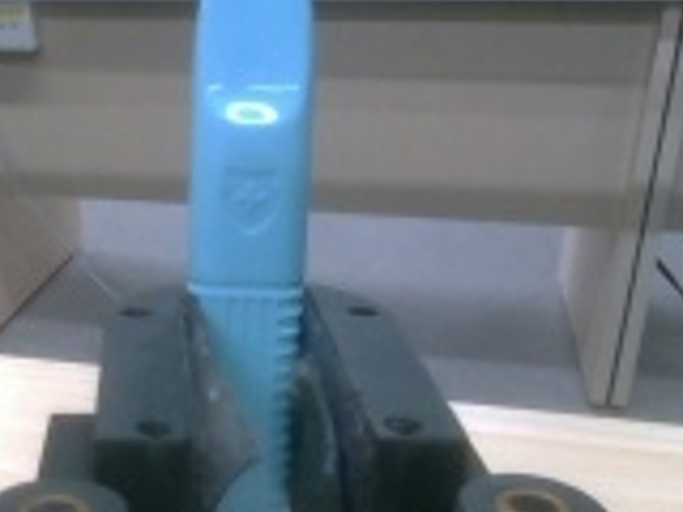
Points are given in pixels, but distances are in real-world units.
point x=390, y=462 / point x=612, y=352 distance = 1.70 meters
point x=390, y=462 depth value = 0.08 meters
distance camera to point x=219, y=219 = 0.09 meters
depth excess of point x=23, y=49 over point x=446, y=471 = 1.46 meters
